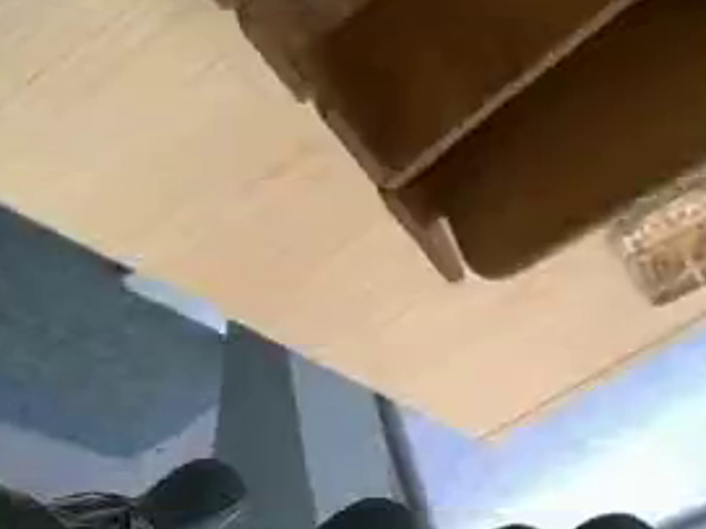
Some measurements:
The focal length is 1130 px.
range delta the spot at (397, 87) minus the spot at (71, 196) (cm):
-15.4
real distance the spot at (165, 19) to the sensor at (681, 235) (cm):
29.1
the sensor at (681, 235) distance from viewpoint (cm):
54.2
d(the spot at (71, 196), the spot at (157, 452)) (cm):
176.2
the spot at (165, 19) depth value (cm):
36.1
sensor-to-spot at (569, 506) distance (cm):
299.9
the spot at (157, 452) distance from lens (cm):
211.4
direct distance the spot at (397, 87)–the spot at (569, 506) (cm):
288.1
